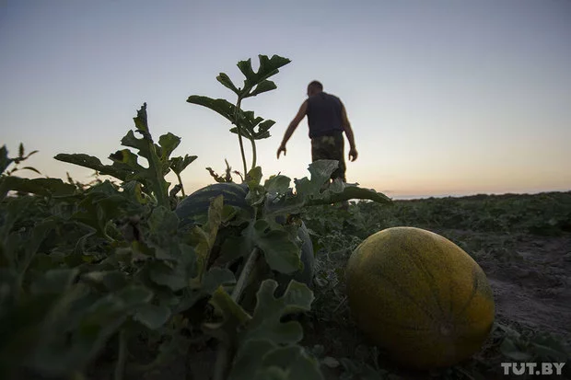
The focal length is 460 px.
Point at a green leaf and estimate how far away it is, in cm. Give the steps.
Location: (349, 195)
Edge pixels: (306, 202), (390, 198)
Size in the image = √((390 - 306)² + (202 - 198)²) = 84 px
True size ≈ 15.5 cm
Depth = focal length · true size / size in the image = 460 · 15.5 / 84 = 84.9 cm
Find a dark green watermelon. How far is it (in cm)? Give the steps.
Location: (238, 199)
Edge pixels: (192, 193), (313, 267)
Size in the image = √((313 - 192)² + (267 - 193)²) = 142 px
True size ≈ 28.2 cm
Depth = focal length · true size / size in the image = 460 · 28.2 / 142 = 91.4 cm
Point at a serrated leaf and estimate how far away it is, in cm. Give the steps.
Location: (94, 165)
Edge pixels: (55, 155), (129, 174)
Size in the image = √((129 - 55)² + (174 - 155)²) = 76 px
True size ≈ 15.3 cm
Depth = focal length · true size / size in the image = 460 · 15.3 / 76 = 92.6 cm
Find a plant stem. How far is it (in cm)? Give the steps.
Location: (239, 133)
Edge pixels: (238, 97), (245, 175)
Size in the image = √((245 - 238)² + (175 - 97)²) = 78 px
True size ≈ 17.5 cm
Depth = focal length · true size / size in the image = 460 · 17.5 / 78 = 103.2 cm
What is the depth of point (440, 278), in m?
0.791
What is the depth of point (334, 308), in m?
0.972
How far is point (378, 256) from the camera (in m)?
0.850
